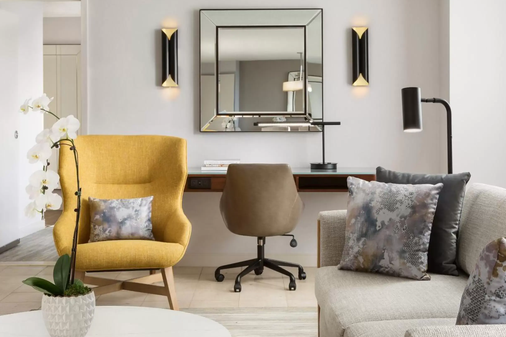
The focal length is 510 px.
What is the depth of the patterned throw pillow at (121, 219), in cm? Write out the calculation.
Edge pixels: (89, 220), (151, 220)
True span: about 35.2 cm
Span in pixels = 151 - 89 = 62 px
Distance from the camera = focal length * true span / span in pixels = 510 * 35.2 / 62 = 289.5 cm
